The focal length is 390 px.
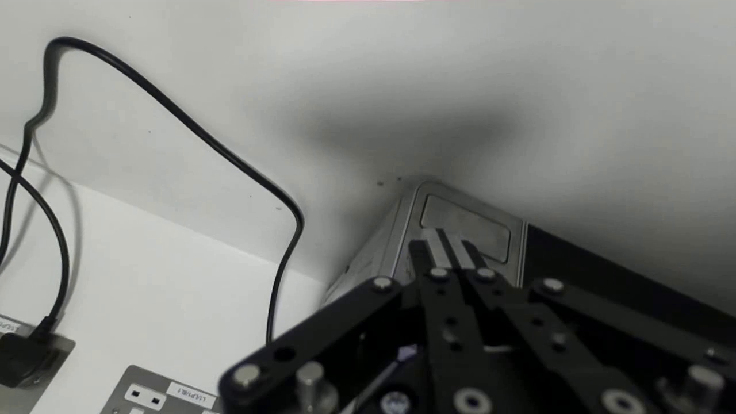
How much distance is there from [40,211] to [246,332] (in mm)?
279

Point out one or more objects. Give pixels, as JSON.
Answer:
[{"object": "black power cable", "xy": [190, 121]}]

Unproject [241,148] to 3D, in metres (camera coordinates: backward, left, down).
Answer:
(-0.316, 0.096, -0.046)

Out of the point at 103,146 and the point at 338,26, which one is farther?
the point at 103,146

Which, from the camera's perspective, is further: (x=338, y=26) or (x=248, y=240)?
(x=248, y=240)

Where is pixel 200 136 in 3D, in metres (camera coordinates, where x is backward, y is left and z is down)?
(-0.311, 0.128, -0.055)

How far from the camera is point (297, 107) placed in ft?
0.844

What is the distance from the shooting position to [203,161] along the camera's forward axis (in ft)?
1.155

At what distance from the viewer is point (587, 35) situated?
16.8 cm

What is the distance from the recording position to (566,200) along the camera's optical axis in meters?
0.254

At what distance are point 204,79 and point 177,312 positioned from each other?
1.009 feet

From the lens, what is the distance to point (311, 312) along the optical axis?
1.664ft

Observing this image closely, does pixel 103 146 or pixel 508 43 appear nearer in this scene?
pixel 508 43

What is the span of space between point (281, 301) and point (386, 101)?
344 millimetres

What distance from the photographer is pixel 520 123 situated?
0.706ft

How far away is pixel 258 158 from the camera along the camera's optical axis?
319 mm

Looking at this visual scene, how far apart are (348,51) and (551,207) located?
0.167 metres

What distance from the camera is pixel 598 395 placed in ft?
0.238
